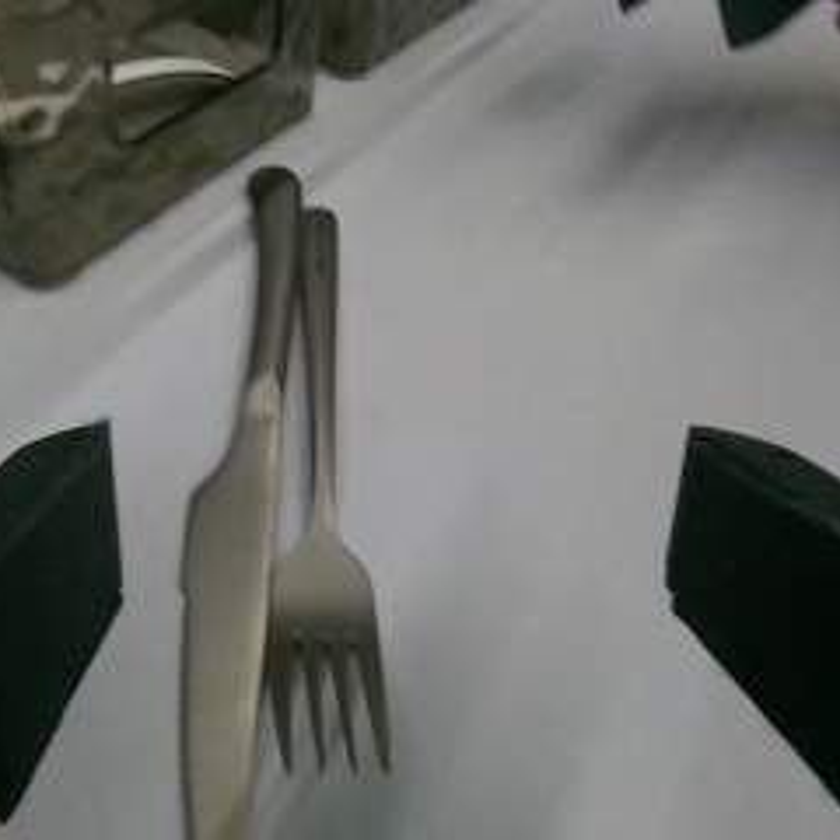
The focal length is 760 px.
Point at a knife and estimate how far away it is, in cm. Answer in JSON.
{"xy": [232, 502], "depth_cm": 18.3}
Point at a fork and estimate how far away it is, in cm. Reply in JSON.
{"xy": [320, 614], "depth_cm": 16.5}
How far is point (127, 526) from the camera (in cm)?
17.9
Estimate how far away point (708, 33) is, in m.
0.408
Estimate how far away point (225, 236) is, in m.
0.254
